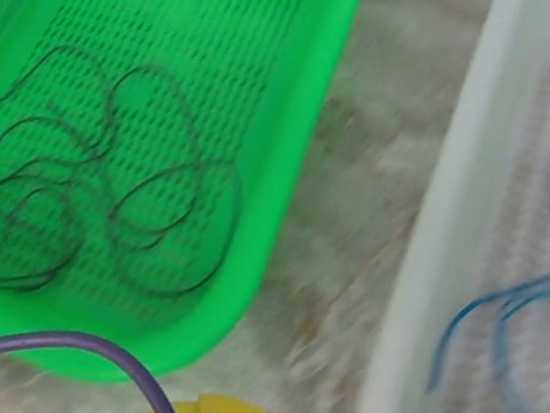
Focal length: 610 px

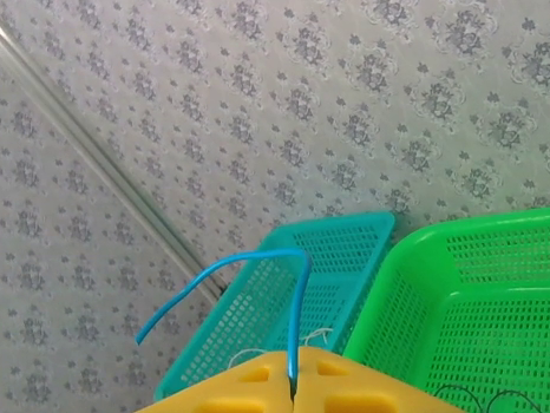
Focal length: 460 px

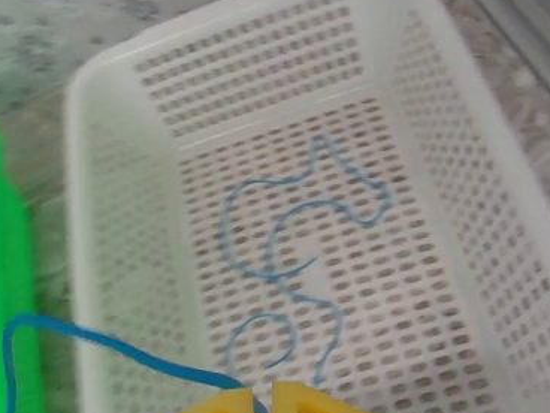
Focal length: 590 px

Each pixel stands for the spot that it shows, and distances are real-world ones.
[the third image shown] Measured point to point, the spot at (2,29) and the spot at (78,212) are 25 cm apart.
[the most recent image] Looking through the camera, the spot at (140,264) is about 40 cm away.
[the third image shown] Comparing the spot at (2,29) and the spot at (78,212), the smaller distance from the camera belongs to the spot at (78,212).
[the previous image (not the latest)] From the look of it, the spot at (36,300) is 75 cm from the camera.
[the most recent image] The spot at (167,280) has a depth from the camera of 42 cm.
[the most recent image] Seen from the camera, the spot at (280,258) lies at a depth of 43 cm.
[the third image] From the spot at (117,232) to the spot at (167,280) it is 6 cm.
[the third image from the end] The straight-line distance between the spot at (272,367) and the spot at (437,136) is 18 cm.
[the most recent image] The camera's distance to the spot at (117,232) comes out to 39 cm.
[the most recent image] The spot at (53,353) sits 45 cm from the camera.
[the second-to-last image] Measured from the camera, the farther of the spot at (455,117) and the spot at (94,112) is the spot at (94,112).
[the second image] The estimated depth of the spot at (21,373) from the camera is 71 cm.
